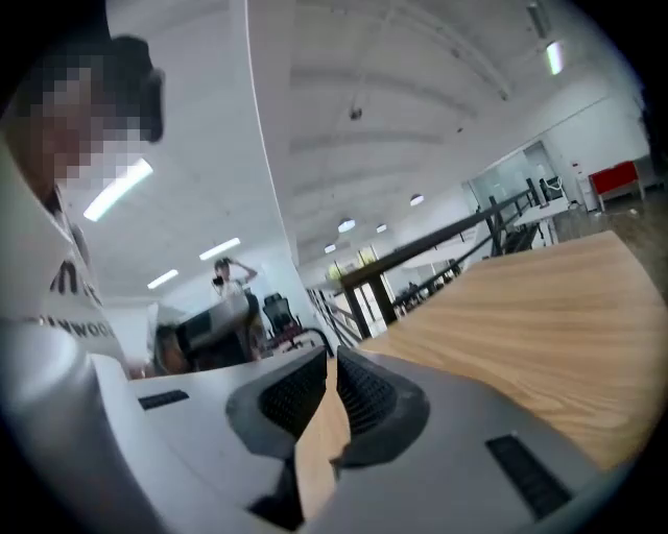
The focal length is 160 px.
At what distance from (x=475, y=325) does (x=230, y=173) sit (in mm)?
3965

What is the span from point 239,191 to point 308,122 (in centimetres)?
220.5

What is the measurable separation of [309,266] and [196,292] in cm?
523.2

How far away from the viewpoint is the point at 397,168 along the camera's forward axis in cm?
481.0

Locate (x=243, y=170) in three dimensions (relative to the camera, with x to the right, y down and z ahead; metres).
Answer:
(-1.839, -2.040, 2.716)

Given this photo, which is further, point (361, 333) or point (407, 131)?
point (407, 131)

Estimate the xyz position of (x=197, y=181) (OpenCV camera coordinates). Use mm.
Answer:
(-2659, -1714, 2318)

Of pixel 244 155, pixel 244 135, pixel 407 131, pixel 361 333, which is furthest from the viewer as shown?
pixel 407 131

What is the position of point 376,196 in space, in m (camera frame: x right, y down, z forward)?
(1.862, -3.044, 6.198)

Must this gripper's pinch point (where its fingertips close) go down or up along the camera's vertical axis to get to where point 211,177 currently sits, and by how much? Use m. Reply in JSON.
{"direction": "up", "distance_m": 1.863}

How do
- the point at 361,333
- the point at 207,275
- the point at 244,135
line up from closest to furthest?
1. the point at 361,333
2. the point at 244,135
3. the point at 207,275

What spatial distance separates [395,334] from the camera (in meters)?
0.541

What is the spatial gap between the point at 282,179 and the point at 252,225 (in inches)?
159.50

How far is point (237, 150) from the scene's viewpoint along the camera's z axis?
218.7cm

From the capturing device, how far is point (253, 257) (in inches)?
207.69

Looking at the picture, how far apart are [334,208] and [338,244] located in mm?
2637

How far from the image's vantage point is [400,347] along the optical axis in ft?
1.465

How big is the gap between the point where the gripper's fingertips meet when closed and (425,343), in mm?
441

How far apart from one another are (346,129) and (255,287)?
5197 millimetres

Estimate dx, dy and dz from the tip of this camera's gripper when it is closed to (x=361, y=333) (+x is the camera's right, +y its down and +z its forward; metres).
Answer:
(0.158, 0.281, 0.663)

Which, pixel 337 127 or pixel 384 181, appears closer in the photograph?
pixel 337 127

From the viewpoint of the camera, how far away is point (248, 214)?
428.3cm

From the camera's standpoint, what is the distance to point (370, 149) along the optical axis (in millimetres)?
3514

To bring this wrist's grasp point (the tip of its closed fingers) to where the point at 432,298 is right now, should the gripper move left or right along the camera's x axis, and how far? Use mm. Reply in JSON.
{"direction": "right", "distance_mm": 486}

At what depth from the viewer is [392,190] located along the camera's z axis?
6240 millimetres

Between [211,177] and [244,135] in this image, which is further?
[211,177]

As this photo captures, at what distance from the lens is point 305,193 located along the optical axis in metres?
4.381
